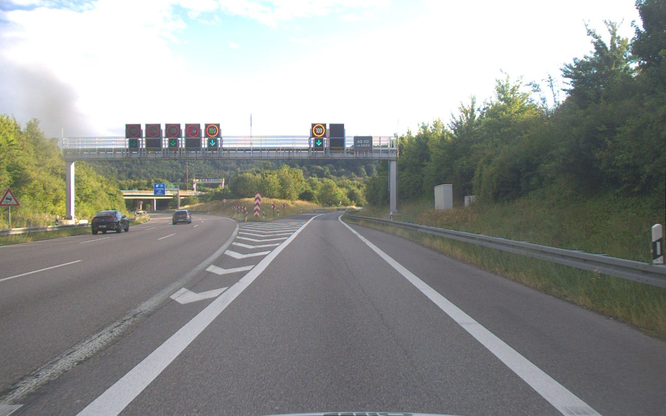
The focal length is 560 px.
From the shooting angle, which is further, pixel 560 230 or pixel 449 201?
pixel 449 201

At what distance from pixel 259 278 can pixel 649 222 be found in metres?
11.1

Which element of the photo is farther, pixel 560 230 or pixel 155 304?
pixel 560 230

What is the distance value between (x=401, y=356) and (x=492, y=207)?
85.9ft

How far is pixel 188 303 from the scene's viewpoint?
898 centimetres

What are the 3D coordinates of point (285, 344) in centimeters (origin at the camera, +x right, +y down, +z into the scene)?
(-61, 153, 646)

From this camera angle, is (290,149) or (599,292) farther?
(290,149)

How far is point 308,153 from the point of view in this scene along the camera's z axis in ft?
172

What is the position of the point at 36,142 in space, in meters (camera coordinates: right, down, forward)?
(-42.58, -8.34, 79.08)

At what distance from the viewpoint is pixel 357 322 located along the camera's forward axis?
7.66 m

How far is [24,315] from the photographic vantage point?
784cm

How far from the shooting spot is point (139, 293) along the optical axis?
32.8 ft

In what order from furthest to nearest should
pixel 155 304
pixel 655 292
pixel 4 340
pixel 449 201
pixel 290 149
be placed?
pixel 290 149
pixel 449 201
pixel 155 304
pixel 655 292
pixel 4 340

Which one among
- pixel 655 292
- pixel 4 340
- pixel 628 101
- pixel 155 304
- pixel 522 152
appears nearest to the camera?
pixel 4 340

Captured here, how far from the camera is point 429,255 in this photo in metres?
19.5

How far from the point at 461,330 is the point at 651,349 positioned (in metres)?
2.18

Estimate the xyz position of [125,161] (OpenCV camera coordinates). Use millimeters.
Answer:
(-19739, -3833, 51847)

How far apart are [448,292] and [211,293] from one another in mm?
4414

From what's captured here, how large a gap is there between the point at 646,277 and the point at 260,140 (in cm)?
4674

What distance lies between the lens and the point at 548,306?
923 cm

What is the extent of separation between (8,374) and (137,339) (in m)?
1.57

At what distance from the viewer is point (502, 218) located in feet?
89.3

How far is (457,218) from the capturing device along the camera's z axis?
32098mm
